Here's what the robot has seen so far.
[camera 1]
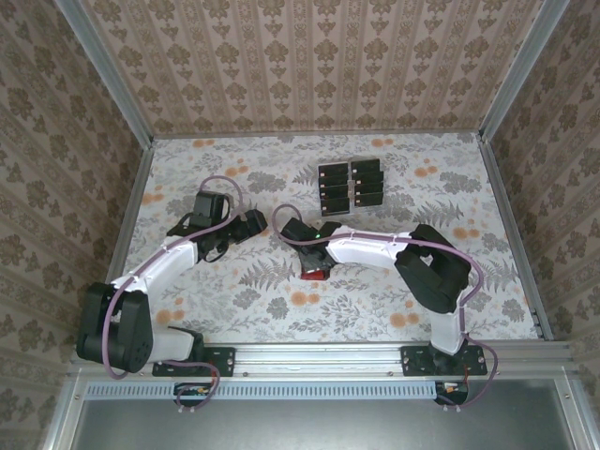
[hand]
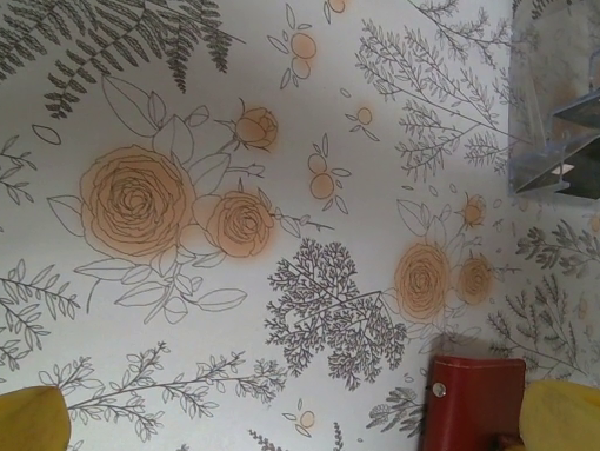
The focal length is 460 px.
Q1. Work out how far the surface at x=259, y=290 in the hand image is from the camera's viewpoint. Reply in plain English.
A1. Depth: 18.7 cm.

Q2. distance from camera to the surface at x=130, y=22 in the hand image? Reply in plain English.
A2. About 16.1 cm from the camera.

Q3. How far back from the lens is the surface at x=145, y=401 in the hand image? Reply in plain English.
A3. That's 16.1 cm.

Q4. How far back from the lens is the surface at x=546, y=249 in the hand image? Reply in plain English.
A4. Its depth is about 29.9 cm.

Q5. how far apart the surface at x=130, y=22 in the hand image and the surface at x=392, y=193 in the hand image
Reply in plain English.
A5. approx 13.7 cm

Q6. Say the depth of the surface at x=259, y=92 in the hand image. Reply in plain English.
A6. Roughly 18.9 cm from the viewpoint.

